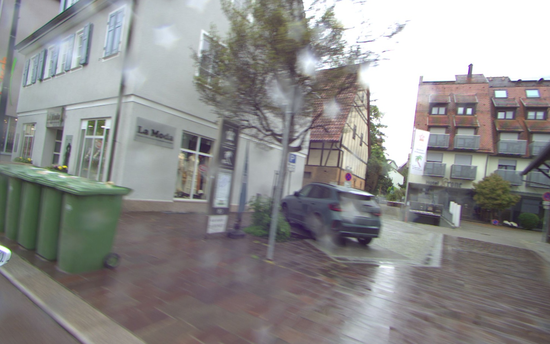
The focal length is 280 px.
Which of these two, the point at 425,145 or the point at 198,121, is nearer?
the point at 198,121

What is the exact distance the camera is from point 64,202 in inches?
138

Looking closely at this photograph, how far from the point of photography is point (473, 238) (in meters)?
15.1

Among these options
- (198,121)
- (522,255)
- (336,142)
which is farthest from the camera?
(336,142)

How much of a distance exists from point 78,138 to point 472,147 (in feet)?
101

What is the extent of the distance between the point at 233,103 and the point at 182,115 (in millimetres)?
3366

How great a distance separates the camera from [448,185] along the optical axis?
2877 centimetres

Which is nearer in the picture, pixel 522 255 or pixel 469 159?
pixel 522 255

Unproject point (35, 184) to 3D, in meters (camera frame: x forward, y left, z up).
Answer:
(3.92, 3.35, -0.06)

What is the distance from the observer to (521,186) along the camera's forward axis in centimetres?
2726

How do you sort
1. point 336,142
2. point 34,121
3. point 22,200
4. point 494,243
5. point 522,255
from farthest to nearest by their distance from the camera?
1. point 336,142
2. point 494,243
3. point 34,121
4. point 522,255
5. point 22,200

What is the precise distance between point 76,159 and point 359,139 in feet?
65.6

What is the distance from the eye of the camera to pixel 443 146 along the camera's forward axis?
28.0 m

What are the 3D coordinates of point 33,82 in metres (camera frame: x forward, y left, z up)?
(13.24, 11.38, 4.37)

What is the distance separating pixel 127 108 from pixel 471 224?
93.6 feet

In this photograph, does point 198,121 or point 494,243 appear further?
point 494,243

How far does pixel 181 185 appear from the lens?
995 centimetres

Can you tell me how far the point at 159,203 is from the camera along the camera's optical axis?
8.49 m

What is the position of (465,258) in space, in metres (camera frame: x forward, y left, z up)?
(8.71, -5.84, -2.33)

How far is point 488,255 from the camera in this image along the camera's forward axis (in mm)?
9905

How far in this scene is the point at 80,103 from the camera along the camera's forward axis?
9678 mm

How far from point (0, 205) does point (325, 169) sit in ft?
56.4

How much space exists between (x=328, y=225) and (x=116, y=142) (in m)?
6.24
